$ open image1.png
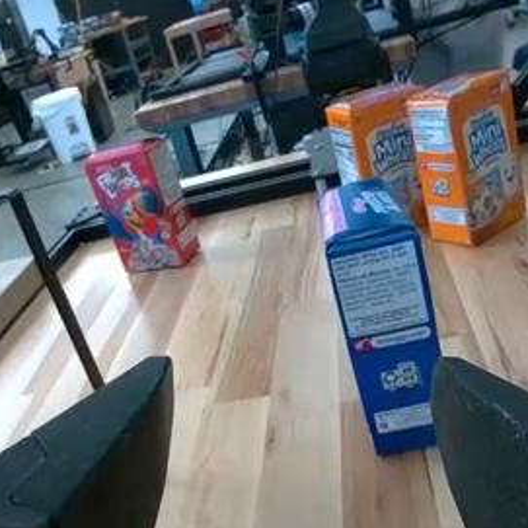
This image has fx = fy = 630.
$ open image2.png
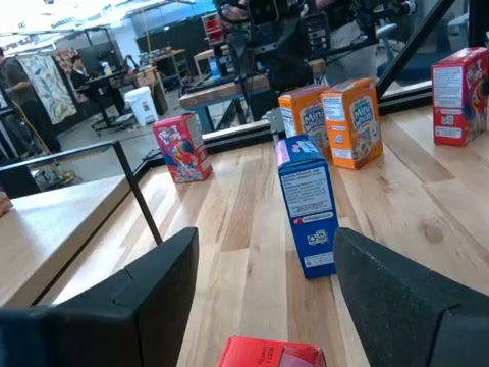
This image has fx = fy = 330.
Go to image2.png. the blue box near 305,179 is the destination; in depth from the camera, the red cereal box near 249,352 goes farther
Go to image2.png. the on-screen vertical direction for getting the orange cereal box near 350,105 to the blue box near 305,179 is down
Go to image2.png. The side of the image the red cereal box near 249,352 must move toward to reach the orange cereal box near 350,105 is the right.
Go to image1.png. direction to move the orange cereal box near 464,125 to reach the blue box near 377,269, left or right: left
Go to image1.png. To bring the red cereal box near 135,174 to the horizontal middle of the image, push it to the right.
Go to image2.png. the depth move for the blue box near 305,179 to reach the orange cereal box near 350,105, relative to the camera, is farther
